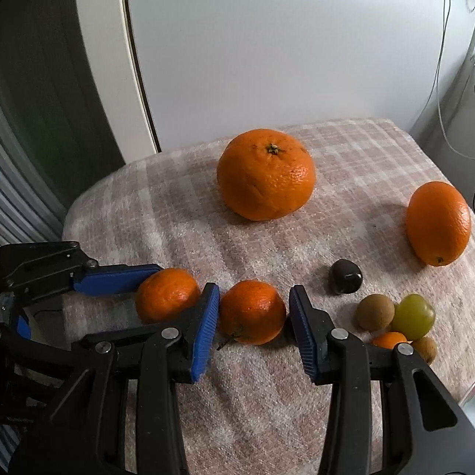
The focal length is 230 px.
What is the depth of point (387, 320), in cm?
11.7
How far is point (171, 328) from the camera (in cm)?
7.7
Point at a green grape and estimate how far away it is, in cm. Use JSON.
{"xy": [413, 319], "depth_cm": 11.6}
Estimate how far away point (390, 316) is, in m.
0.117
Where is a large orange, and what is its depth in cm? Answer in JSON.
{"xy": [265, 170], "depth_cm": 13.6}
